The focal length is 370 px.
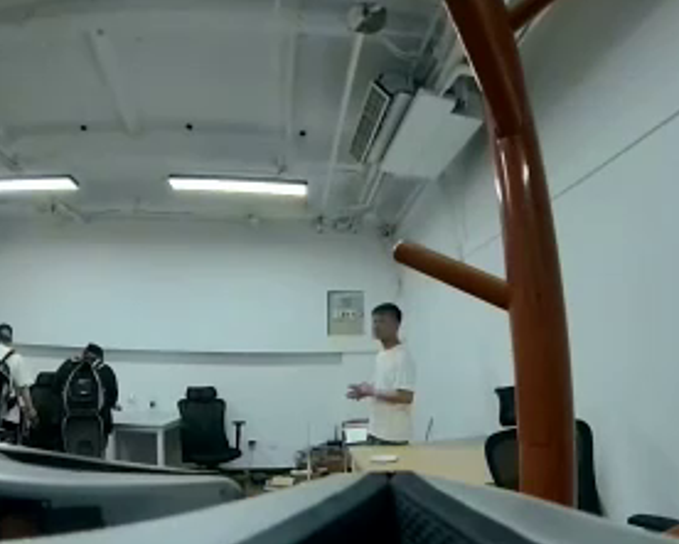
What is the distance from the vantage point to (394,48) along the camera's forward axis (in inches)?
87.55

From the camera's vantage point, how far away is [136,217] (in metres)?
4.496

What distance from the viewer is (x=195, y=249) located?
14.947 feet

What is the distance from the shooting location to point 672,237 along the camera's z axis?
43.52 inches

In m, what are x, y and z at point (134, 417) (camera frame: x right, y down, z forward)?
(-2.161, 1.475, 3.535)

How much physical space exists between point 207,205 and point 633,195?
4.272 meters

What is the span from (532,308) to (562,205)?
198.2 centimetres

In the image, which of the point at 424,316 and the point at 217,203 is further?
the point at 217,203

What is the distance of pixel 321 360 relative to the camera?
15.051ft

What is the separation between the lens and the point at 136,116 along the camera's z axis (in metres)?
3.214

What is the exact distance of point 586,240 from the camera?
159.3 centimetres

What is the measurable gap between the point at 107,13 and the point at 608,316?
11.104ft

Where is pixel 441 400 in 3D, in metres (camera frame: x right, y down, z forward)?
(0.958, 1.227, 3.337)

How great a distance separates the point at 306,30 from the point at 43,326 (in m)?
4.439

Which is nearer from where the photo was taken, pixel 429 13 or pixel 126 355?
pixel 429 13

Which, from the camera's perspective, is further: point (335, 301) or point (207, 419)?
point (335, 301)

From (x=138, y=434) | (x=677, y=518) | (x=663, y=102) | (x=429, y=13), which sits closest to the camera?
(x=677, y=518)

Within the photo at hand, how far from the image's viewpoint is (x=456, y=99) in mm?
2229

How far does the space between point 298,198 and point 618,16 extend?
3.505 m

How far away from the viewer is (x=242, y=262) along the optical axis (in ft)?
15.199

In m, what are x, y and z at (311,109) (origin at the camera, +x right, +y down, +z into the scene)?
(-0.271, -1.438, 3.179)

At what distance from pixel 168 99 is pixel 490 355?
3.398 metres

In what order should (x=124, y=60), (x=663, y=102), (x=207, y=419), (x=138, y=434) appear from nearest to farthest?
(x=663, y=102) → (x=124, y=60) → (x=138, y=434) → (x=207, y=419)
